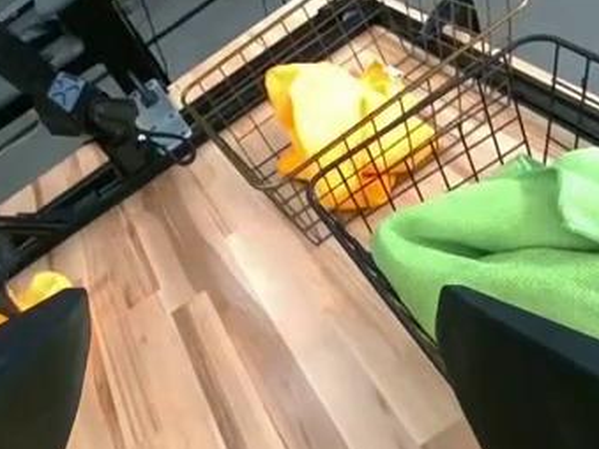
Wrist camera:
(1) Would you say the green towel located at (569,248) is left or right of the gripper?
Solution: My answer: right.
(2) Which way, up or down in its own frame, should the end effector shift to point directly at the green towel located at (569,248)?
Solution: Move the gripper down.
